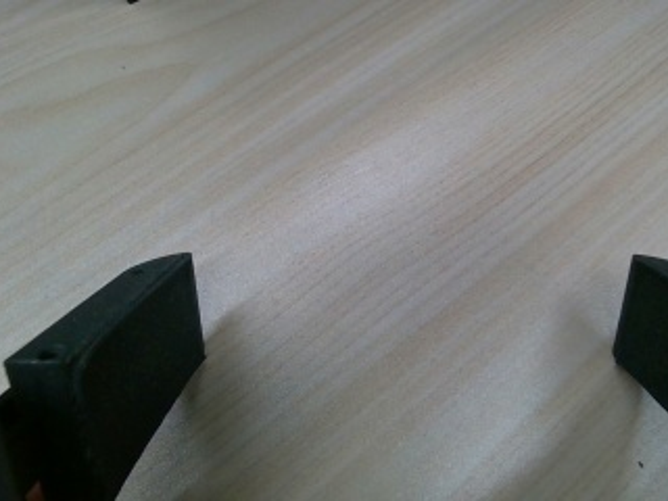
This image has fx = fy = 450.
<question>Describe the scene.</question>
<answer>The photo looks down at a pale surface with streaks running diagonally across it. Two dark gripper fingers reach in from the lower left and the right edge, with nothing held between them. A small part of something dark also shows at the top edge.</answer>
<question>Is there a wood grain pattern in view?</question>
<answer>Yes, the surface has a visible wood grain pattern.</answer>
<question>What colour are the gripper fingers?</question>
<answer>Black</answer>
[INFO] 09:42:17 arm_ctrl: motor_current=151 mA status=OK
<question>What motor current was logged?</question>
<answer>151 mA</answer>
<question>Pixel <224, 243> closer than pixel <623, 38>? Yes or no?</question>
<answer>yes</answer>
